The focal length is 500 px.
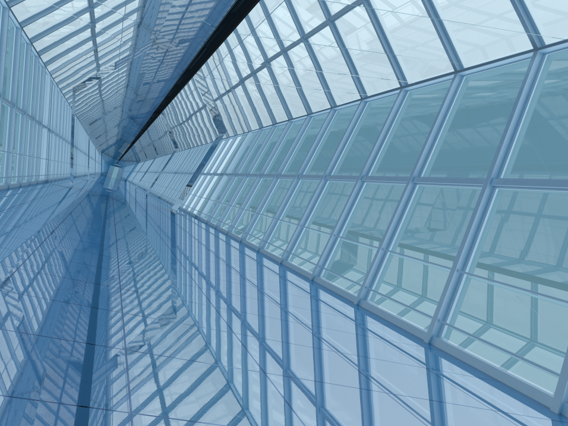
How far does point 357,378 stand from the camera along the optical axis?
15.4 ft

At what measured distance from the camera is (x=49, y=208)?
11758 millimetres

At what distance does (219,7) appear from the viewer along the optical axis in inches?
256

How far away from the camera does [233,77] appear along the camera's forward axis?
11090 millimetres

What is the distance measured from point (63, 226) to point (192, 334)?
566cm

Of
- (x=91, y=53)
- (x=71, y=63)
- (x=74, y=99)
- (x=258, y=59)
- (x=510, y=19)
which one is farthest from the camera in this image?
(x=74, y=99)

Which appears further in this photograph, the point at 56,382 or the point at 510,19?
the point at 510,19

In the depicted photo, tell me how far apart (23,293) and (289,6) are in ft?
13.8

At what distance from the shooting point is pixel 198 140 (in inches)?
1286

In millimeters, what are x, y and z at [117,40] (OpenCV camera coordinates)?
(-3752, -3735, 10673)

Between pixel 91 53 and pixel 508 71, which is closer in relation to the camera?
pixel 91 53

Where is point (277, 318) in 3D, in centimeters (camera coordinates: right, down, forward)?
(-7, 111, 624)

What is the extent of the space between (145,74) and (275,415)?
11209 millimetres

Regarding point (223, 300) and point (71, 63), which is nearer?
point (223, 300)

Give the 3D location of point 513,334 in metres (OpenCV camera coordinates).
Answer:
(19.09, 9.54, 47.14)

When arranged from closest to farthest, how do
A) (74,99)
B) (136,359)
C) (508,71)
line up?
(136,359)
(74,99)
(508,71)

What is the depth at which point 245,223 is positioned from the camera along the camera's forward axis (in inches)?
1265

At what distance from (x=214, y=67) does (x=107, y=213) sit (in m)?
6.44

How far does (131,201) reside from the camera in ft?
82.0

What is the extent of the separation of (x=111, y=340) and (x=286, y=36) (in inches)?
203

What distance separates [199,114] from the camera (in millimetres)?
18440

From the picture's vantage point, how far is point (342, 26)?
22.5 feet

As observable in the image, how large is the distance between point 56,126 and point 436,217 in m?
29.8
